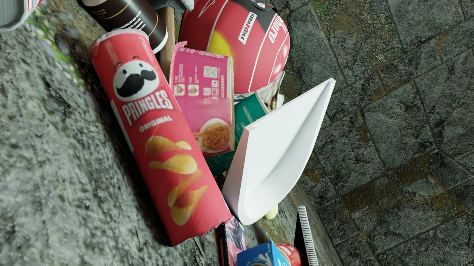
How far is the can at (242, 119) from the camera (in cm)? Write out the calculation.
Edge pixels: (259, 97), (209, 168)
True size across the line of sight ≈ 15.7 cm
Apparent size = √((259 − 209)² + (168 − 97)²) = 87 px
Focal length ≈ 340 px
Distance from the camera = focal length × true size / apparent size = 340 × 15.7 / 87 = 61.4 cm
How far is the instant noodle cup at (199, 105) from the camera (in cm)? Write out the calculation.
Edge pixels: (205, 51), (205, 157)
True size across the line of sight ≈ 15.6 cm
Apparent size = 157 − 51 = 106 px
Distance from the camera = focal length × true size / apparent size = 340 × 15.6 / 106 = 50.0 cm
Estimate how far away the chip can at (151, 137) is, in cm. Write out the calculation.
Edge pixels: (112, 30), (203, 234)
True size across the line of sight ≈ 24.2 cm
Apparent size = √((203 − 112)² + (234 − 30)²) = 223 px
Distance from the camera = focal length × true size / apparent size = 340 × 24.2 / 223 = 36.9 cm
